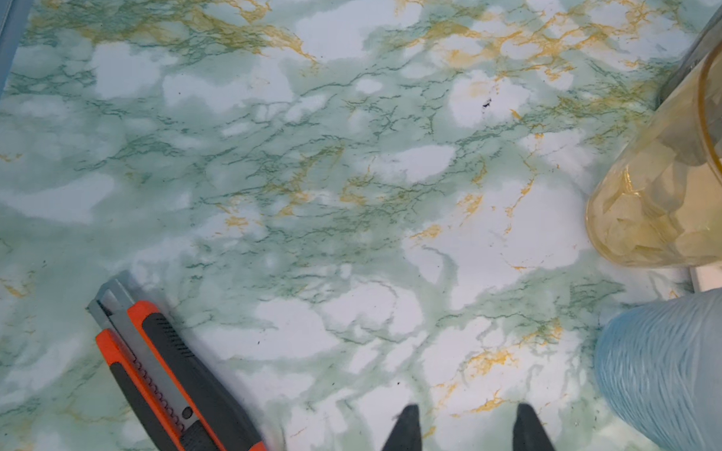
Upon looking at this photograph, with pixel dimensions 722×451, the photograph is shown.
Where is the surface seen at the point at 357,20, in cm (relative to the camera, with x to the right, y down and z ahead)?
(-0.1, -14.4, 29.8)

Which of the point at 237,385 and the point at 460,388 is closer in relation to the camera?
the point at 460,388

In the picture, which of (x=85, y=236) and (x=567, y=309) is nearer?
(x=567, y=309)

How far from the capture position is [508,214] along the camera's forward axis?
250 mm

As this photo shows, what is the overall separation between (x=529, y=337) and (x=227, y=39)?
28.3 centimetres

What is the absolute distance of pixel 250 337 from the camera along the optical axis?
0.262 m

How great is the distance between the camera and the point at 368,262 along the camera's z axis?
10.20 inches

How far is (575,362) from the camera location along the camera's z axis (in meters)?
0.224

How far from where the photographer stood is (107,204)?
29.4 centimetres

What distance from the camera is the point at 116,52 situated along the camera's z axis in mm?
319

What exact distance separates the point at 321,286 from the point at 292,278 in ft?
0.060

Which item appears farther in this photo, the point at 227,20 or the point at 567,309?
the point at 227,20

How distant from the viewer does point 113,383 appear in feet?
0.884

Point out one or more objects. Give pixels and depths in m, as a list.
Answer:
- orange utility knife (185, 421): 0.248 m

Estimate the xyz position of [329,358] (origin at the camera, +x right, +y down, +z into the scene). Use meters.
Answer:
(-0.015, 0.072, 0.251)

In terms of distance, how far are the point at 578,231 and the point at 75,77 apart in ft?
1.152

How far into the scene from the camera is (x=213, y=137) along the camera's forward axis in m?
0.295

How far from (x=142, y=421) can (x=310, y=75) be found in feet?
0.696
